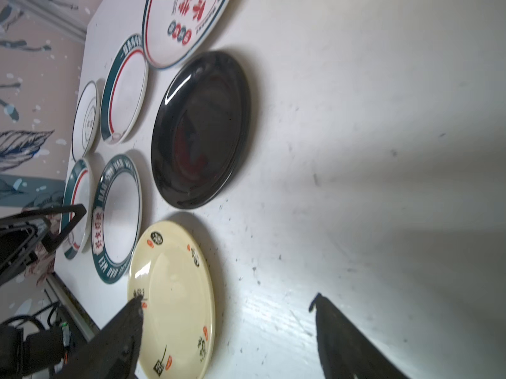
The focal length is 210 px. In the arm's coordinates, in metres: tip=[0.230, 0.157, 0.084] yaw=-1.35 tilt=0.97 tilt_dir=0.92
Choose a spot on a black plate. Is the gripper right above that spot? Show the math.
Black plate: at (202, 123)
Going straight down, the gripper lands at: (298, 282)
Error right in the image ~ -0.092 m
Error up in the image ~ 0.139 m
Image right, in the arm's axes = (cos(yaw), sin(yaw)) = (cos(-1.35), sin(-1.35)) = (0.219, -0.976)
Image up, in the arm's axes = (-sin(yaw), cos(yaw)) = (0.976, 0.219)
Move = error right * image right + error up * image up = -0.092 * (0.219, -0.976) + 0.139 * (0.976, 0.219) = (0.116, 0.120) m
Target = tip + move = (0.230, 0.157) + (0.116, 0.120) = (0.346, 0.277) m
Distance to move = sqrt(0.116**2 + 0.120**2) = 0.167 m
Lined up (within 0.02 m)? 0.167 >= 0.02, so no
